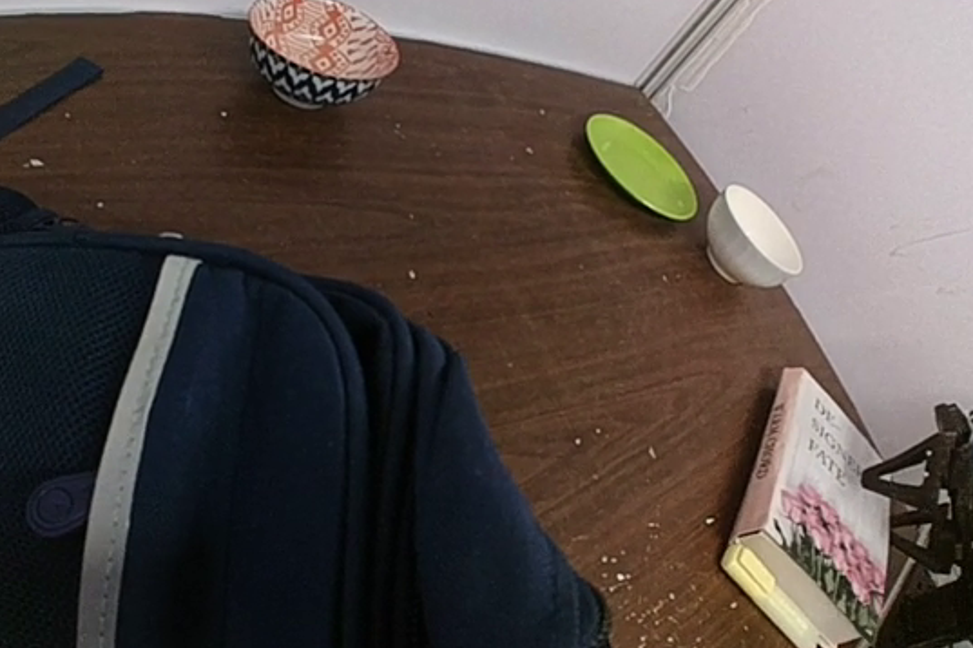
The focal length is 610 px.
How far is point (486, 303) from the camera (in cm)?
41.4
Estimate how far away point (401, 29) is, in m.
0.584
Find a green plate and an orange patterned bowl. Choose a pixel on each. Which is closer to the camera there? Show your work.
Green plate: at (631, 156), depth ~ 64.2 cm
Orange patterned bowl: at (348, 44), depth ~ 45.1 cm
Compare the depths: 45.1 < 64.2
Answer: orange patterned bowl
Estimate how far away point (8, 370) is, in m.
0.111
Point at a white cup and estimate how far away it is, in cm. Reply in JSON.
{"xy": [752, 248], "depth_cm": 55.1}
